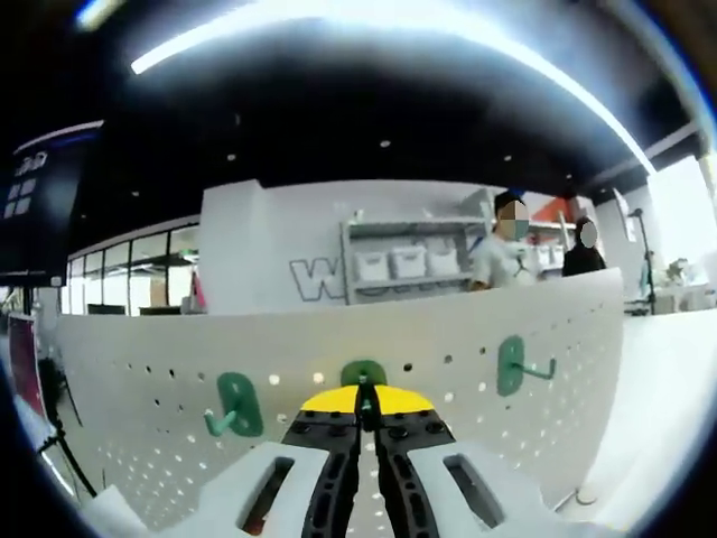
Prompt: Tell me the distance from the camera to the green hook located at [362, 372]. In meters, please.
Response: about 0.12 meters

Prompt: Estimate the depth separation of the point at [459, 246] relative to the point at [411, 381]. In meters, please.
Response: about 2.62 meters

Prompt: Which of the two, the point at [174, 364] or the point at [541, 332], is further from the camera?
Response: the point at [541, 332]

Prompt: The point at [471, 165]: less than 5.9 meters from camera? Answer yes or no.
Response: yes

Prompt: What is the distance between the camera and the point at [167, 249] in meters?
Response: about 2.72 meters

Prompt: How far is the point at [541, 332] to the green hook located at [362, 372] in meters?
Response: about 0.14 meters

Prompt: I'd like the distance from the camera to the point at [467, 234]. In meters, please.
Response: about 2.71 meters

